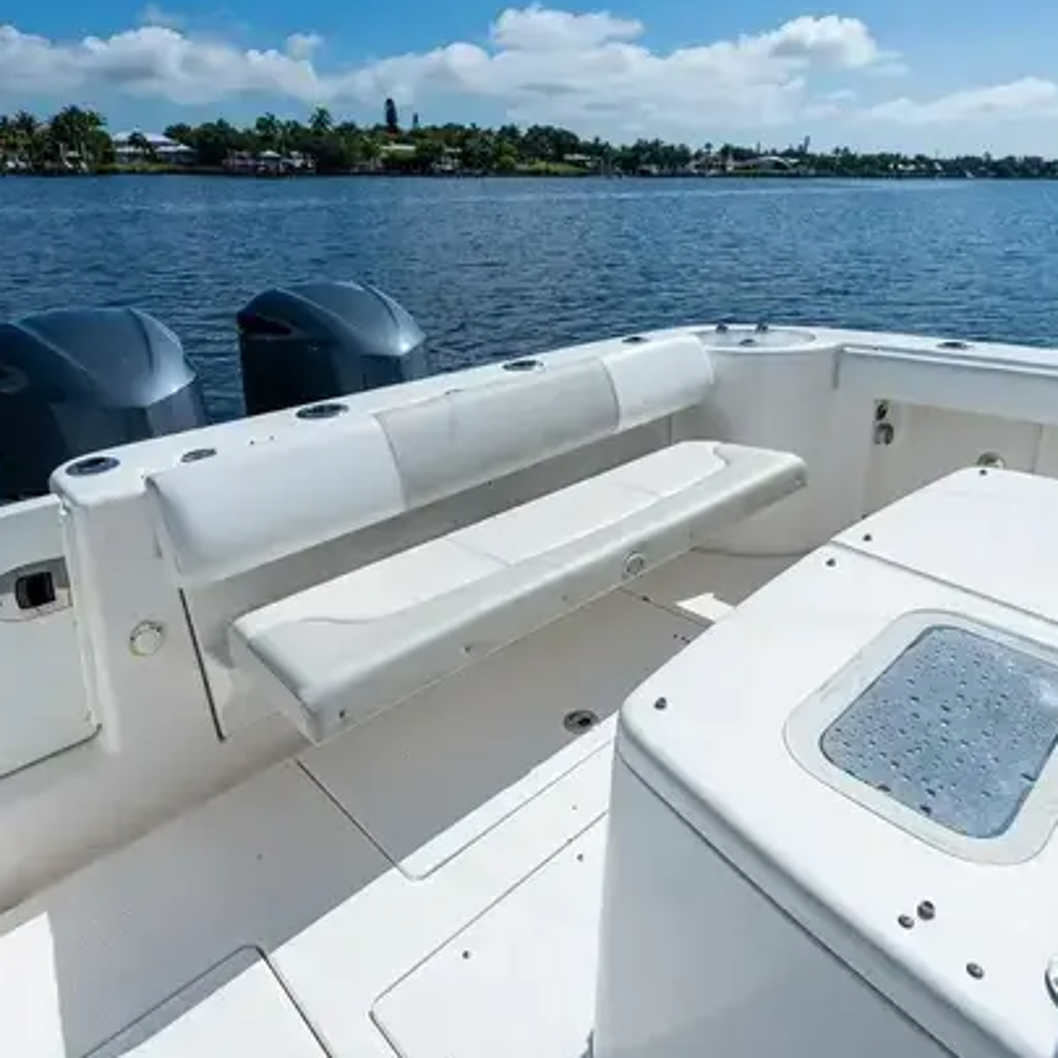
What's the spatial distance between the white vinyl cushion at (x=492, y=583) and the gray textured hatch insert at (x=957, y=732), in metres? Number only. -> 1.025
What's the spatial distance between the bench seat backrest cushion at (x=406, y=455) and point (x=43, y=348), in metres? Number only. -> 0.948
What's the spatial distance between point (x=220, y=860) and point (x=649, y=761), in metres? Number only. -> 1.102
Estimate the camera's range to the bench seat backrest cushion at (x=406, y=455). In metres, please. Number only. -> 2.081
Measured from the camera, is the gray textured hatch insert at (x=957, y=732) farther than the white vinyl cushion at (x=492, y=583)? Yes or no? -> no
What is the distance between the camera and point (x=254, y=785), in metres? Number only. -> 2.017
